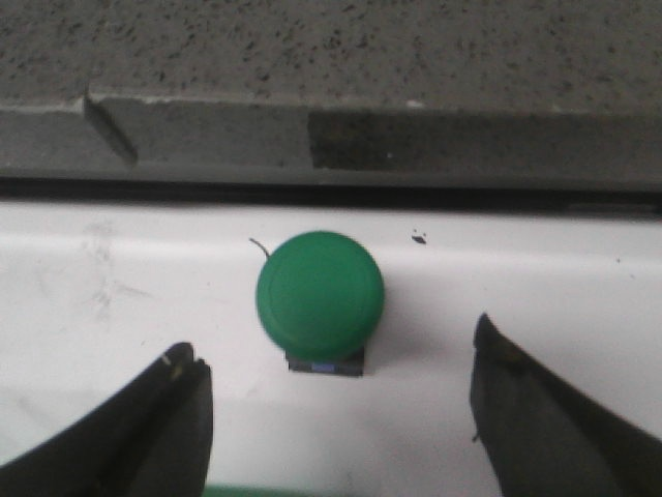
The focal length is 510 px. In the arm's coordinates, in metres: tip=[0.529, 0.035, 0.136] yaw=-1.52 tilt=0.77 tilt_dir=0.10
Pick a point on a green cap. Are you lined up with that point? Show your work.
Green cap: at (321, 285)
Spot straight below the gripper: (354, 411)
Error right in the image ≈ -0.007 m
Error up in the image ≈ 0.029 m
Image right, in the arm's axes = (cos(yaw), sin(yaw)) = (cos(-1.52), sin(-1.52)) = (0.051, -0.999)
Image up, in the arm's axes = (-sin(yaw), cos(yaw)) = (0.999, 0.051)
Move = error right × image right + error up × image up = -0.007 × (0.051, -0.999) + 0.029 × (0.999, 0.051) = (0.029, 0.008) m
Goal = tip + move = (0.529, 0.035) + (0.029, 0.008) = (0.558, 0.043) m
Distance to move = √(0.029² + 0.008²) = 0.030 m
Lined up (within 0.02 m)? 0.030 ≥ 0.02, so no
